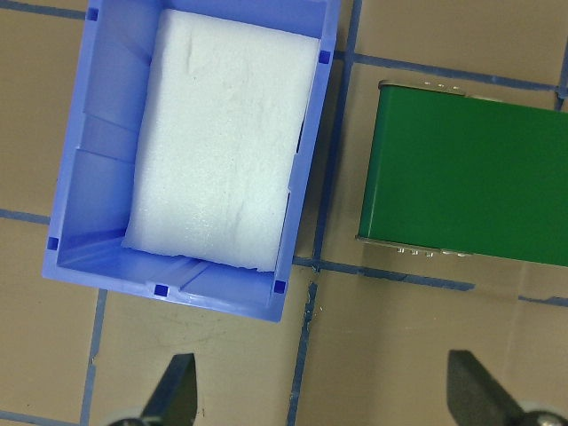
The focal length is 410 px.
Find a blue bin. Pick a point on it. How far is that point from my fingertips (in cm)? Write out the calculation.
Where the fingertips would meet: pixel (318, 361), depth ≈ 16.0 cm
Blue bin: pixel (85, 255), depth ≈ 37.4 cm
Forward = object depth − fingertip depth = 37.4 − 16.0 = 21.4 cm
Right of the fingertips ≈ -19.6 cm
Down from the fingertips ≈ -1.9 cm
Straight-line distance = √(forward² + right² + down²) = √(21.4² + (-19.6)² + (-1.9)²) = 29.1 cm
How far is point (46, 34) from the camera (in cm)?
46.7
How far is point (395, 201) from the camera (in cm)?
40.0
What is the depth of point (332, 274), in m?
0.472
